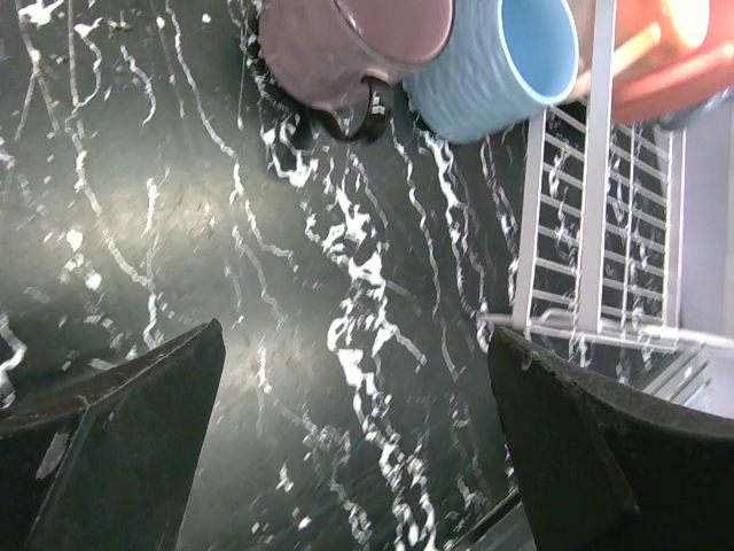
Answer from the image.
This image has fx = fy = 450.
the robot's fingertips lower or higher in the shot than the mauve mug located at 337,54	Lower
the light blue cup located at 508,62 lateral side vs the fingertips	Right
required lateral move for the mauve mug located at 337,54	Left
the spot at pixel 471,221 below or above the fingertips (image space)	Above
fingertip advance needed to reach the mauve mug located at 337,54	0.154 m
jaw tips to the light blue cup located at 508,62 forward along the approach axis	0.203 m
